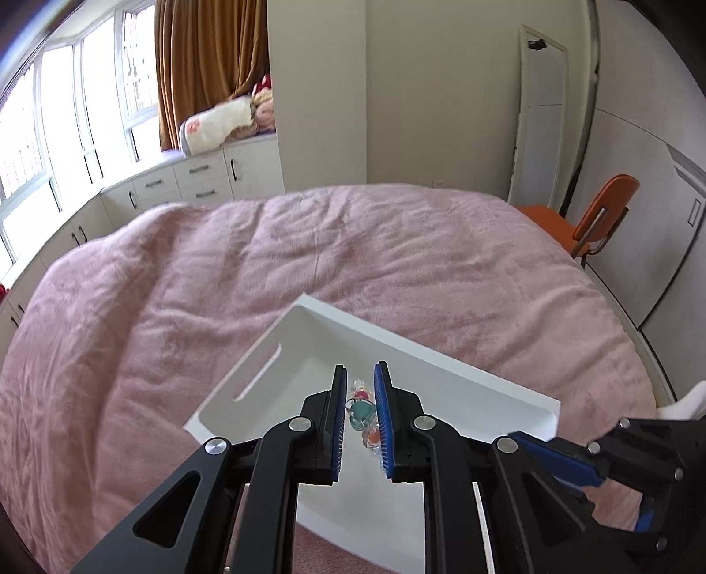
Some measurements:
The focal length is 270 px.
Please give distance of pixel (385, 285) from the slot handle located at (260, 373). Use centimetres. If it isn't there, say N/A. About 24.1 centimetres.
